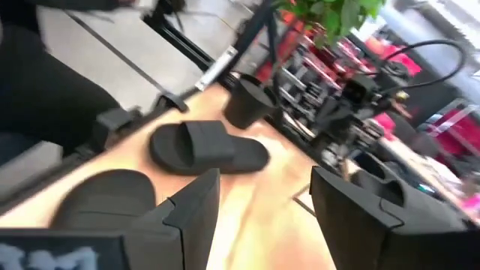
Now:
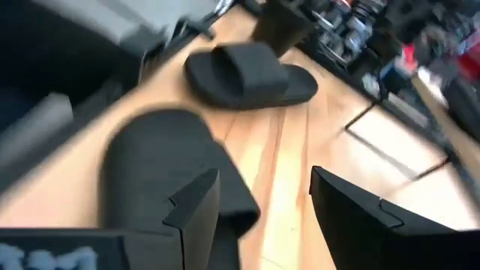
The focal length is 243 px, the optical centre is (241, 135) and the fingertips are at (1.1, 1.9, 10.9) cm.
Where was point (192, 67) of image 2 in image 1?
[154, 138]
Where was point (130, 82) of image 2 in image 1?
[99, 148]
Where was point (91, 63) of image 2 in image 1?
[73, 130]
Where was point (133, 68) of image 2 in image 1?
[103, 137]
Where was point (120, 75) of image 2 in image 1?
[93, 141]
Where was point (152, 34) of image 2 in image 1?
[124, 113]
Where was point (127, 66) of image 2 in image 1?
[99, 134]
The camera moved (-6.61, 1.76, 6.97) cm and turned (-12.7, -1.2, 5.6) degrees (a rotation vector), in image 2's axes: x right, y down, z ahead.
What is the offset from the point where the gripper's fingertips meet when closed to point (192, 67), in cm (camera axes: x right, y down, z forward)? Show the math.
In image 1: (154, 138)
Lens distortion: small
Corrected for the turn = (154, 138) rotated by (12.7, 1.2, -5.6) degrees = (156, 92)
Parallax in x = 156 − 192 = -36 px
Pixels from centre = 156 − 241 = -85 px
Depth = (focal length × move right − pixels from centre × move ahead) ÷ parallax = (243 × (-6.61) − (-85) × 6.97) ÷ (-36) = (-1606.23 − (-592.45)) ÷ (-36) = -1013.78 ÷ (-36) = 28.2 cm
Right of the camera = (x − centre x) × depth ÷ focal length = (192 − 241) × 28.2 ÷ 243 = -5.7 cm
Down from the camera = (y − centre y) × depth ÷ focal length = (67 − 135) × 28.2 ÷ 243 = -7.9 cm
Offset = (right, down, depth) − fingertips = (-5.7, -7.9, 28.2) − (1.1, 1.9, 10.9) = (-6.8, -9.8, 17.3) cm
Between the fingers? no
